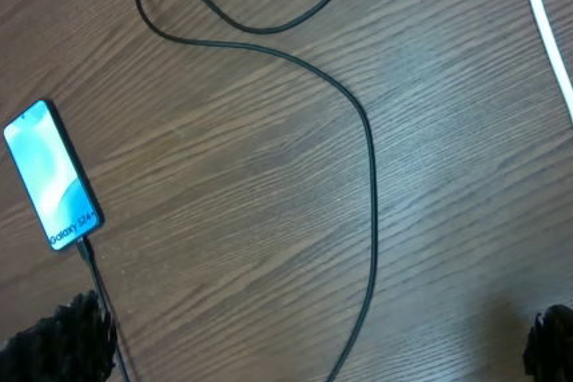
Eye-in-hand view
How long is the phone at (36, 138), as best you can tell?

roughly 0.157 m

